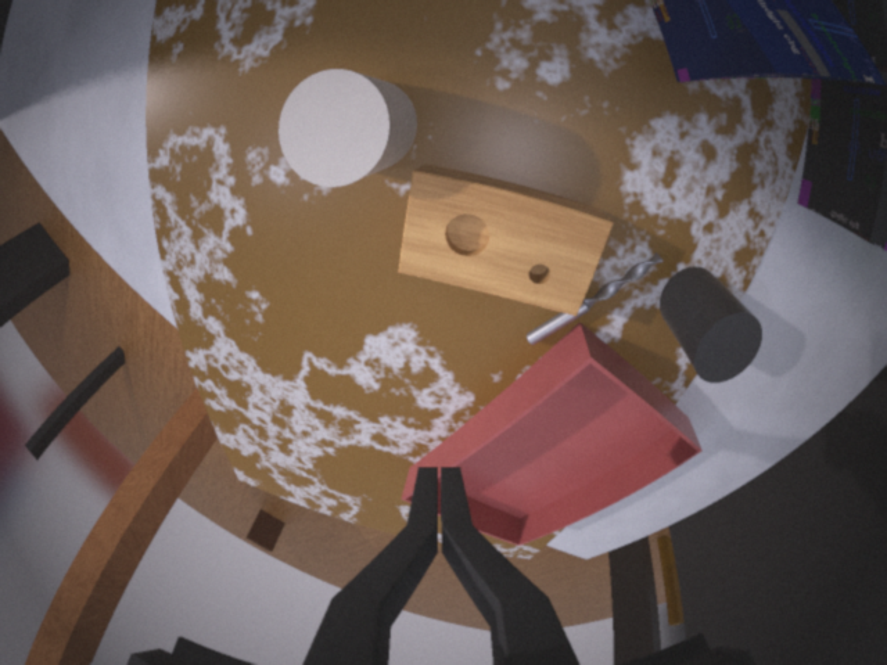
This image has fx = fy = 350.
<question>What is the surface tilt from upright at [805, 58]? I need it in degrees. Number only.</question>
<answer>60</answer>
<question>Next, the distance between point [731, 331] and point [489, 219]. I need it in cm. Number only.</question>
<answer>8.6</answer>
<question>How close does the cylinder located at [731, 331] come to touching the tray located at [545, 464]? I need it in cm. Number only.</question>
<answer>2.5</answer>
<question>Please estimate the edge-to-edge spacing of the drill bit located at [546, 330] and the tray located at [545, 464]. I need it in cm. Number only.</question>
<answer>0.4</answer>
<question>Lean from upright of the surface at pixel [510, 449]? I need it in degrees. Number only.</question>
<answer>90</answer>
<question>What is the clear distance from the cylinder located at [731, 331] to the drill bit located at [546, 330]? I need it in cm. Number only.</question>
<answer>1.1</answer>
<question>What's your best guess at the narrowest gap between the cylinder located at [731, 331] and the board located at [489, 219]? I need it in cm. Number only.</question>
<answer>3.8</answer>
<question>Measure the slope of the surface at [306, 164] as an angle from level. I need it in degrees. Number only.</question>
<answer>0</answer>
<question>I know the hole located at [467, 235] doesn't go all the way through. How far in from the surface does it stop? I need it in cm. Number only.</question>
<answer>0.5</answer>
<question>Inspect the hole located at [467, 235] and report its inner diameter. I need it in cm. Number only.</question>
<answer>1.4</answer>
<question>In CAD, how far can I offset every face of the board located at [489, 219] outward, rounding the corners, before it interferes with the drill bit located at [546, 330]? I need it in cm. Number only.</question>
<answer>0.5</answer>
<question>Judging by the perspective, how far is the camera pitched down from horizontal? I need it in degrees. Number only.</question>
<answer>55</answer>
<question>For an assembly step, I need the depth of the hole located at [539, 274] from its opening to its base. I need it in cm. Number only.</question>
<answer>0.8</answer>
